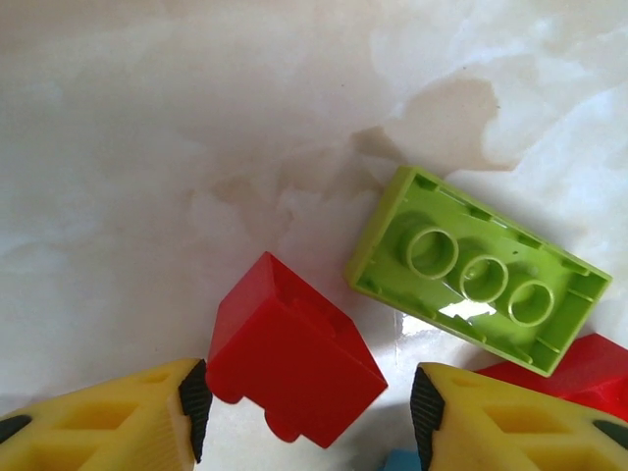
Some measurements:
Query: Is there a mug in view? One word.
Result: No
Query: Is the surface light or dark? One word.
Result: Light
Query: What's the camera depth reading for the tilted red brick at (294, 358)?
Result: It's 7.7 centimeters away.
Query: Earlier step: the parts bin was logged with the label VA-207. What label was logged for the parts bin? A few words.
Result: VA-207
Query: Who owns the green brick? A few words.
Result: Can't tell from the photo
Query: Give the 3D distance separating the upturned lime brick at (478, 270) and the tilted red brick at (294, 358).
Result: Somewhere around 5.8 centimeters.
